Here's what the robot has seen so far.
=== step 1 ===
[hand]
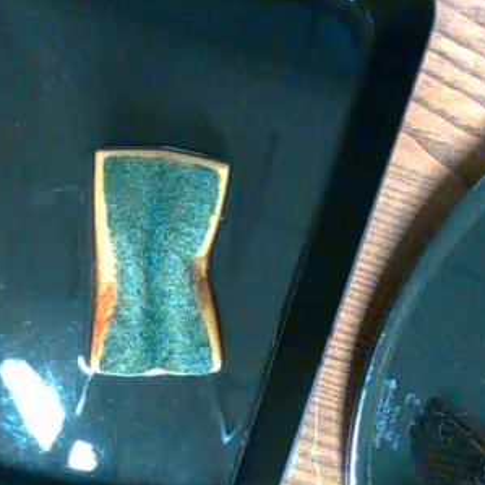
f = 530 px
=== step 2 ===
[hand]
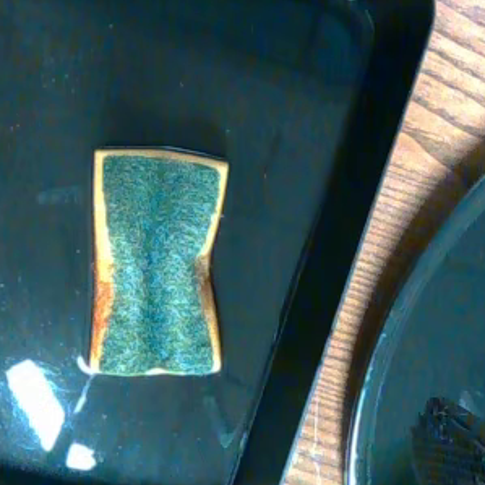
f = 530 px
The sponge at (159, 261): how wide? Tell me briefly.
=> Somewhere near 5 cm.
